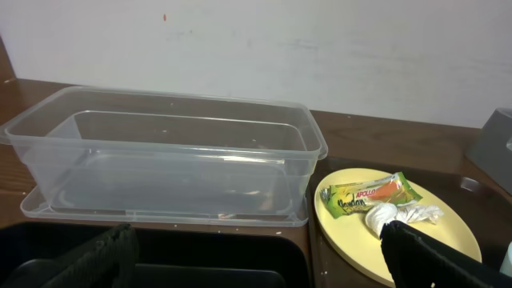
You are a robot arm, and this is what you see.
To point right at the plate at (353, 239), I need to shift 11.1 cm to the right and 15.9 cm down.
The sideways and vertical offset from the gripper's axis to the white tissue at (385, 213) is 14.9 cm to the right and 13.3 cm down.
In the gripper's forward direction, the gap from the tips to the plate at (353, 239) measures 15.1 cm.
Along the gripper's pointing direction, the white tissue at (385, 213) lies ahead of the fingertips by 16.6 cm.
